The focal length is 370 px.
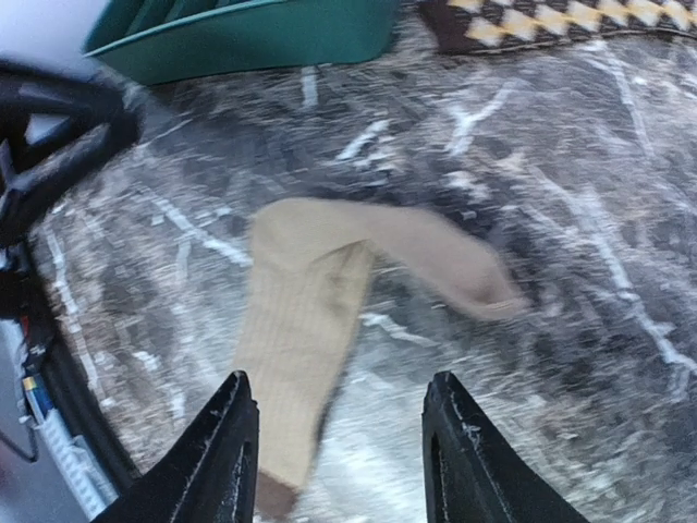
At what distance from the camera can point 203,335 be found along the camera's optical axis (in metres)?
0.26

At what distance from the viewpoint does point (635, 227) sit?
6.75 inches

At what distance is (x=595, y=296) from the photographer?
0.574 ft

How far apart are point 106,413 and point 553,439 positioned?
35.5cm

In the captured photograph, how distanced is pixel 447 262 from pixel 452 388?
0.304 feet

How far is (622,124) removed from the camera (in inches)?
7.14

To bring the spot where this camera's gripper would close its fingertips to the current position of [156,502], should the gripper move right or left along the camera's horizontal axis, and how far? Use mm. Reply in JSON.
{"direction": "left", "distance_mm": 26}

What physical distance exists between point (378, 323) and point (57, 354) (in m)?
0.35

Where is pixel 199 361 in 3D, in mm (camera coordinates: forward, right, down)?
(253, -100, 72)

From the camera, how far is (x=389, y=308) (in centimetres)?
21.5

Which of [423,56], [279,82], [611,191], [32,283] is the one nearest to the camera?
[611,191]

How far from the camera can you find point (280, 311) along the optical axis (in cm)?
23.8

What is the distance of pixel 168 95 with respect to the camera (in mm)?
322

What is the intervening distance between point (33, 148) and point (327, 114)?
7.54 inches

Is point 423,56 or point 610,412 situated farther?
point 423,56

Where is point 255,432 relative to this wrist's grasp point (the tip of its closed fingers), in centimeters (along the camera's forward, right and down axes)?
(0.3, -2.1, 1.1)

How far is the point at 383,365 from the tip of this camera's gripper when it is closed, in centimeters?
13.5

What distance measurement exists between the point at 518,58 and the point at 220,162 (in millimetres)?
237

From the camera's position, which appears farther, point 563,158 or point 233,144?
point 233,144

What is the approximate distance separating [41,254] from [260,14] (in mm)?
386

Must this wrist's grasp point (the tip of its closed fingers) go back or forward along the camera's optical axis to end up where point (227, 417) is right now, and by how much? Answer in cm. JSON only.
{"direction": "back", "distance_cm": 2.0}

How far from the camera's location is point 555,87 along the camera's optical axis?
0.657 feet

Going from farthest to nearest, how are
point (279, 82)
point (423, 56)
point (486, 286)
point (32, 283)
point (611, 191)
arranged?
1. point (32, 283)
2. point (279, 82)
3. point (423, 56)
4. point (611, 191)
5. point (486, 286)

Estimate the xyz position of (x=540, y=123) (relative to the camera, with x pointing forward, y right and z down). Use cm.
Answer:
(20.1, 12.8, -8.8)

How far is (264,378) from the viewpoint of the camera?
0.765 feet

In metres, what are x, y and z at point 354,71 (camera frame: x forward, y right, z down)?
(0.252, 0.012, -0.142)

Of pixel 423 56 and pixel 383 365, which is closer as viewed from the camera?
pixel 383 365
